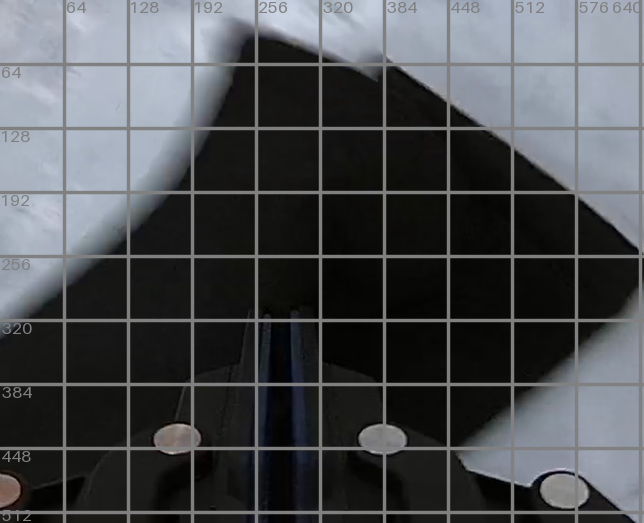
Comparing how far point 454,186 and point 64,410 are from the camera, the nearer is point 454,186.
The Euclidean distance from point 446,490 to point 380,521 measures 10 mm.
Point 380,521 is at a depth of 72 mm.
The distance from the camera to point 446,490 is 72 mm.
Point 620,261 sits 137 mm from the camera.
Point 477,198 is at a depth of 165 mm.
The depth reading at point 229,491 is 75 mm.
